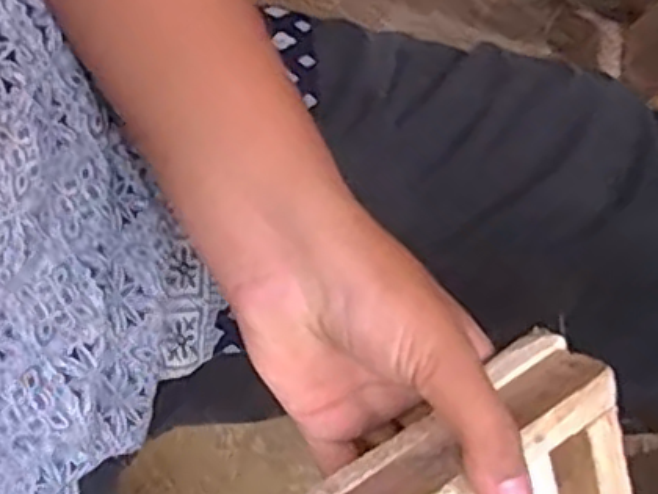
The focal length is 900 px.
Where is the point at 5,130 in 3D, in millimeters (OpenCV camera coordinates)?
(-124, -44, 333)

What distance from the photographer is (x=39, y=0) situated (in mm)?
356

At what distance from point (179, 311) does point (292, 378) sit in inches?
4.73

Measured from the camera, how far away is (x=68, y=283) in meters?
0.382

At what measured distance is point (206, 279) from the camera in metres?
0.460

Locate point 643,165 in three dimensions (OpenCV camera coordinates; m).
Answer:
(0.176, -0.045, 0.551)

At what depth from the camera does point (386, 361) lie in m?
0.330

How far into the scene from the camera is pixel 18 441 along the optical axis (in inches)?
14.78

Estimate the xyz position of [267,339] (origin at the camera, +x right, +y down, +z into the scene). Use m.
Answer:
(-0.025, 0.036, 0.342)

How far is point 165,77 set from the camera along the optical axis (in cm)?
33.8

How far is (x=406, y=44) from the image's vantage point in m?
0.533

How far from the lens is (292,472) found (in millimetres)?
706

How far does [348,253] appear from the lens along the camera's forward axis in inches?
13.09
